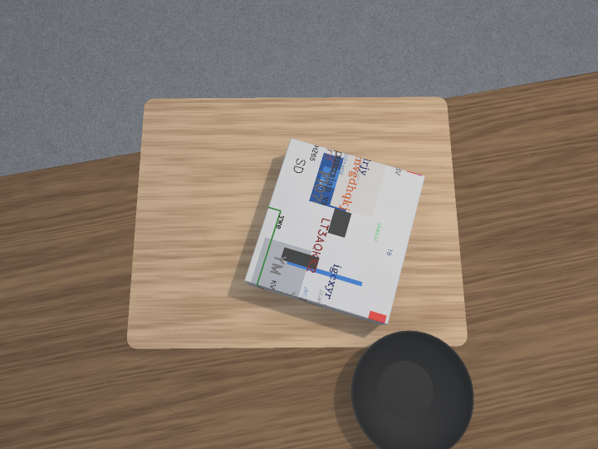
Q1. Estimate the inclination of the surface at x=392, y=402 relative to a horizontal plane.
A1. About 0°.

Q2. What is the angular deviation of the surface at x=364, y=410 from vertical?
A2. About 50°.

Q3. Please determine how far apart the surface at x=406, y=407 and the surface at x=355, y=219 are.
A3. About 21 cm.

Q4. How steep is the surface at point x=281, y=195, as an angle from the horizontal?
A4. About 0°.

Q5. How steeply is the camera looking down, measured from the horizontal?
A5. About 77°.

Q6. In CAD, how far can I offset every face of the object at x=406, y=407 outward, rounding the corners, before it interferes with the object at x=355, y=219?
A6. About 1 cm.

